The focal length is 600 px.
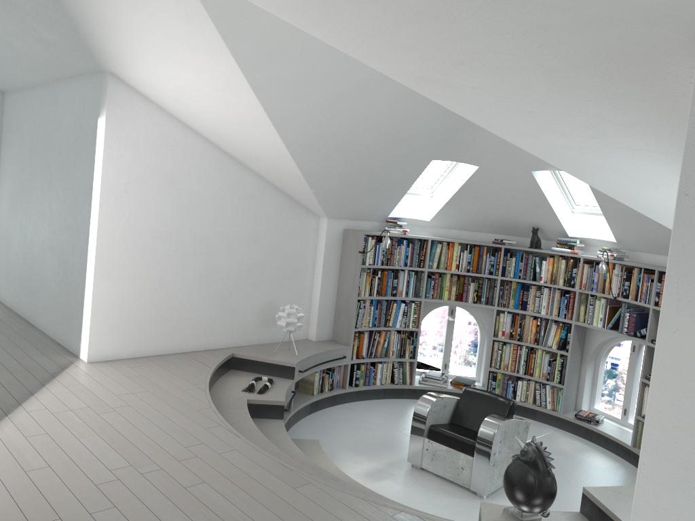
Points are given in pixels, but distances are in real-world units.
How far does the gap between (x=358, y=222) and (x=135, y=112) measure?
2962mm

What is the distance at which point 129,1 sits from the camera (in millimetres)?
3841

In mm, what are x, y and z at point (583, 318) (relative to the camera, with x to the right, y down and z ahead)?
(2726, 879, 6953)

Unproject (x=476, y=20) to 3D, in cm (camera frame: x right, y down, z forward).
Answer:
(57, -98, 266)

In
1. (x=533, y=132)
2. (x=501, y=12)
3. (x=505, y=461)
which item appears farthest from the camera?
(x=505, y=461)

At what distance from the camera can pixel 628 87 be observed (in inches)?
105

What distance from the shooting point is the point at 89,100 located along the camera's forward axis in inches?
219

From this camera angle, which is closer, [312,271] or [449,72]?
[449,72]

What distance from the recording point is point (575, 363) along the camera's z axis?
7102 millimetres

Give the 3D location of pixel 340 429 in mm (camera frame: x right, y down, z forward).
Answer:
(-75, 1968, 6342)

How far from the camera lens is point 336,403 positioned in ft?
23.1

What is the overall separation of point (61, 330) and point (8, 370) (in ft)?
3.07

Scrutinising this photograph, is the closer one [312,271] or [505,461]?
[505,461]

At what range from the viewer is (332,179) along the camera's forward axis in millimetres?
6149

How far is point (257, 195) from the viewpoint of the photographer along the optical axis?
21.3 ft

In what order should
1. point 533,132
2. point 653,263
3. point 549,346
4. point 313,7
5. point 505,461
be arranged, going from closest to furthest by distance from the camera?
point 313,7 < point 533,132 < point 505,461 < point 653,263 < point 549,346

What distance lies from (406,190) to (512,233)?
167cm

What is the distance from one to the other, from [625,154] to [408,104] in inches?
92.2

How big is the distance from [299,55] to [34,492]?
3.11 meters

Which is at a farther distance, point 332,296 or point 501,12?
point 332,296

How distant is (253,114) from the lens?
15.9 ft

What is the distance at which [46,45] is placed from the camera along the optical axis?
529 cm

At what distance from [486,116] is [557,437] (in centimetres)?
473
